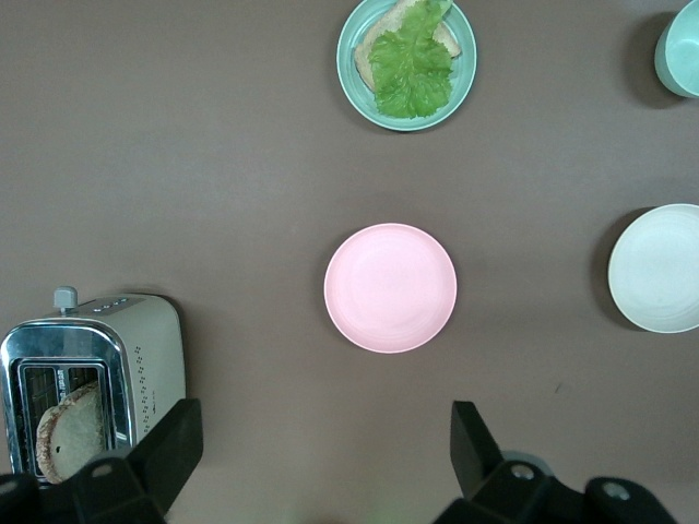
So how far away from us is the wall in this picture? Not in view
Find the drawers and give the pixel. Drawers not visible
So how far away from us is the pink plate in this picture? Around 667 millimetres
